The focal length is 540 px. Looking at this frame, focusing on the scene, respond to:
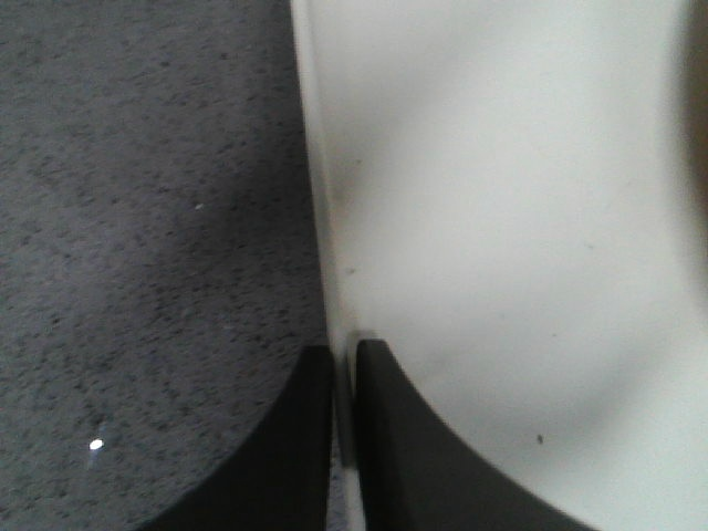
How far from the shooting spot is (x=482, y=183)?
15.7 cm

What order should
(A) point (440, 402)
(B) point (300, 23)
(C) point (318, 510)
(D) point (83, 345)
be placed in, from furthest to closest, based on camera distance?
(D) point (83, 345), (B) point (300, 23), (A) point (440, 402), (C) point (318, 510)

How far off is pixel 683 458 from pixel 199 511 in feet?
0.47

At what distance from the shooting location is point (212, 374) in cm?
22.9

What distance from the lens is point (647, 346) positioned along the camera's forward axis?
153 mm

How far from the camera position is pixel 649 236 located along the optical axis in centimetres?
15.3

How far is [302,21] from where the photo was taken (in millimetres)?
176

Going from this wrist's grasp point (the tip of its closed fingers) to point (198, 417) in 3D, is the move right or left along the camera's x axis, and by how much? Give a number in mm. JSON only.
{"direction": "left", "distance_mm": 58}

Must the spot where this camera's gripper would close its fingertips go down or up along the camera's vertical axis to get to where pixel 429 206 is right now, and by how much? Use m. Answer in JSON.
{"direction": "up", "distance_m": 0.040}

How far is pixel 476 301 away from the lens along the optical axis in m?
0.15

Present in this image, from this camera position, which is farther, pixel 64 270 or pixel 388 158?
pixel 64 270

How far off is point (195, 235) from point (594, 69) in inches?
6.60

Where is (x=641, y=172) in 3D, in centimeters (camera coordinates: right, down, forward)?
(8.3, -1.9, 15.3)

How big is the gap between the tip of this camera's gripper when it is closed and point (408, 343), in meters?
0.03

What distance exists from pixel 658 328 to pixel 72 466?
0.713ft

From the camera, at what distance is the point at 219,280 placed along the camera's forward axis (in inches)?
9.36

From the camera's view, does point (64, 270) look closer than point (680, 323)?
No

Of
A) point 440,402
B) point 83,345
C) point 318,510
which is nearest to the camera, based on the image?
point 318,510

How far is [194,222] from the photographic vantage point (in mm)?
243

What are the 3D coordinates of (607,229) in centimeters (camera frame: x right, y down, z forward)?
(7.5, -0.3, 15.4)

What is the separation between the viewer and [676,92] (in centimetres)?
15.4

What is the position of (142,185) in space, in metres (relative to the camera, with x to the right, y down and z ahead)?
(-0.090, -0.025, 0.248)

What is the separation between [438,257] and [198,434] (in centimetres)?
13.3

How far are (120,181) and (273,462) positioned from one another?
20.6 cm

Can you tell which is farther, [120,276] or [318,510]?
[120,276]

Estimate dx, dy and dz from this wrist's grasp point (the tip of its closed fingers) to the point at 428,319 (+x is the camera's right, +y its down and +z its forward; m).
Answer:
(0.024, -0.009, 0.029)

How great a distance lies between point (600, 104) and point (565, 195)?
2.8cm
